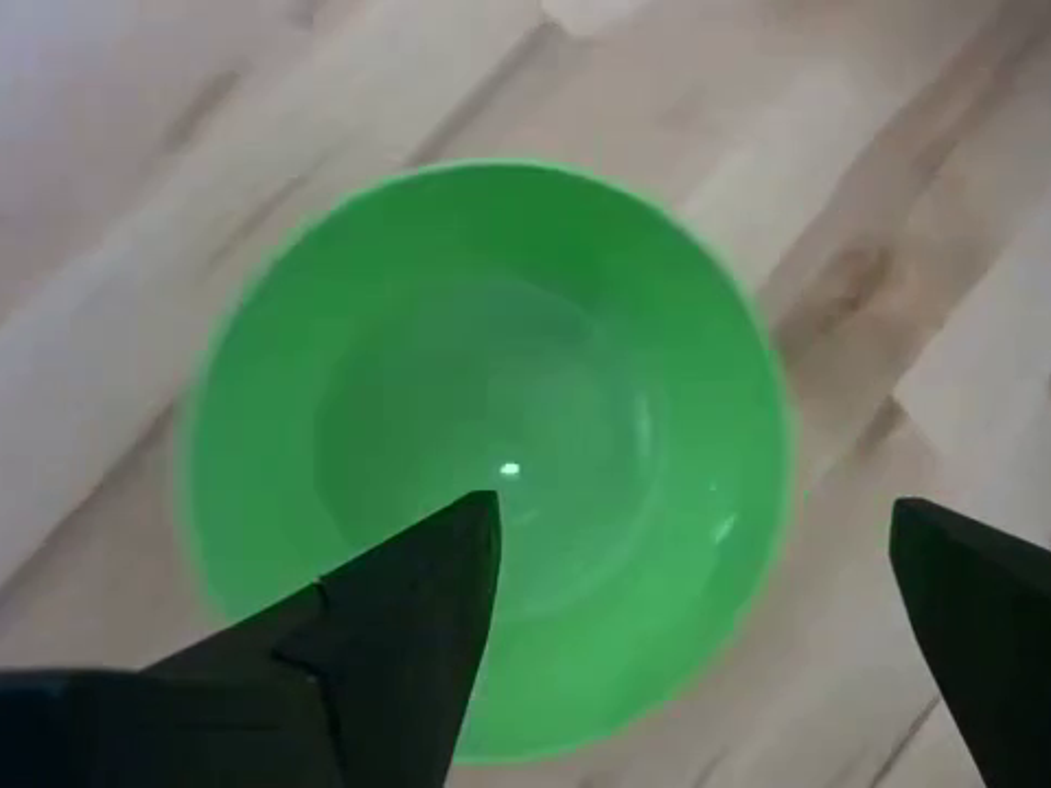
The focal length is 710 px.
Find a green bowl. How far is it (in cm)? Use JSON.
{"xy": [478, 416], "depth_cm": 17.8}
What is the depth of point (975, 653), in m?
0.085
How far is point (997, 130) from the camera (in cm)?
22.5
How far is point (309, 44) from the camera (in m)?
0.162
